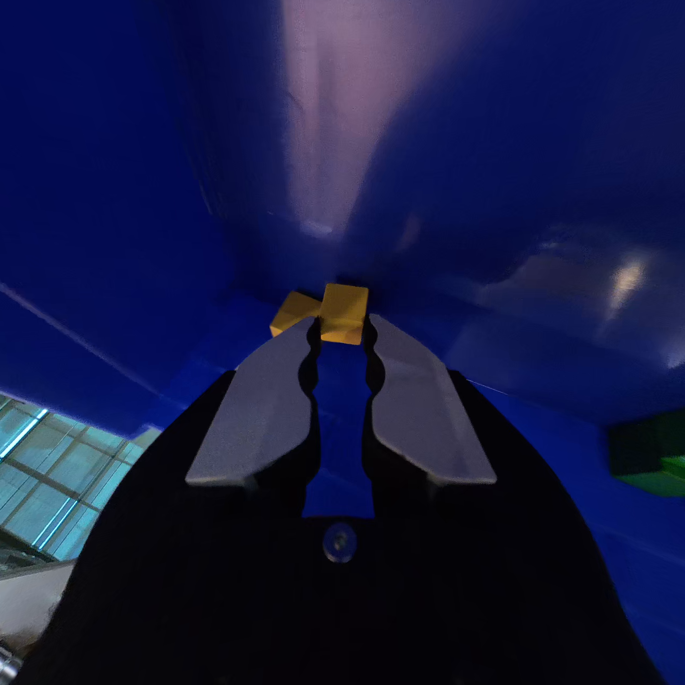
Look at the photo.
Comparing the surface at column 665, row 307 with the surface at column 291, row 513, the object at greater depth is the surface at column 291, row 513.
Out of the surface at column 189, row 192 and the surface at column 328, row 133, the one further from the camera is the surface at column 189, row 192.
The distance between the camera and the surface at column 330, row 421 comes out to 153 mm.
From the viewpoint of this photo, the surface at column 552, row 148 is 71 mm away.
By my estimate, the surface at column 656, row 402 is 123 mm from the camera.
